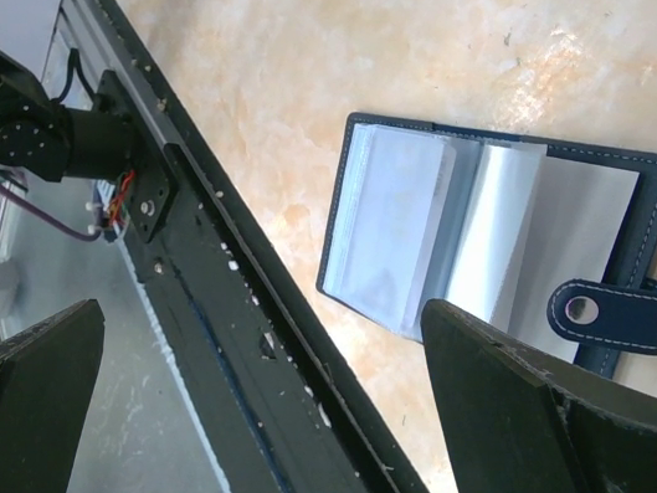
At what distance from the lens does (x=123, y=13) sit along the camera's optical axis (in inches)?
21.23

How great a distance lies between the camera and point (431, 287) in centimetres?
25.0

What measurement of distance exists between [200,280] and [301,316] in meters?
0.111

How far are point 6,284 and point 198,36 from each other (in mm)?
569

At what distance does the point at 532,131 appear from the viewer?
229 millimetres

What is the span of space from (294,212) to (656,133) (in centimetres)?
19.5

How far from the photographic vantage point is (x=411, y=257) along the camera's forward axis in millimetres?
255

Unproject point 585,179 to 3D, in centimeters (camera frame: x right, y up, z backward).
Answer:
(9.4, 2.5, -20.7)

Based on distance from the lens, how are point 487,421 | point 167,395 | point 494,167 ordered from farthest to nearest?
1. point 167,395
2. point 494,167
3. point 487,421

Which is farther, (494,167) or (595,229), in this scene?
(494,167)

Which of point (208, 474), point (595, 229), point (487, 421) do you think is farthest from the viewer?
point (208, 474)

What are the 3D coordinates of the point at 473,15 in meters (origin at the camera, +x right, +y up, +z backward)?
(0.065, 0.105, -0.247)

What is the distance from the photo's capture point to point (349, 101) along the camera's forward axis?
0.990 ft

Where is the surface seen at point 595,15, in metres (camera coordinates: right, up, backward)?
(0.101, 0.088, -0.212)

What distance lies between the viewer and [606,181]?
0.662 feet

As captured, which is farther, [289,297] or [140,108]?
[140,108]

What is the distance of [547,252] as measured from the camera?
0.713ft

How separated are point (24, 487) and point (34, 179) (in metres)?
0.737

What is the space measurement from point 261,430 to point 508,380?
286mm

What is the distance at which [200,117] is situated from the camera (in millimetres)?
416

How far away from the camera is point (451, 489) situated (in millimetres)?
258

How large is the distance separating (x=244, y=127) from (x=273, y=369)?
6.59 inches

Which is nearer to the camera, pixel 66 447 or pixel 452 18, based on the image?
pixel 66 447
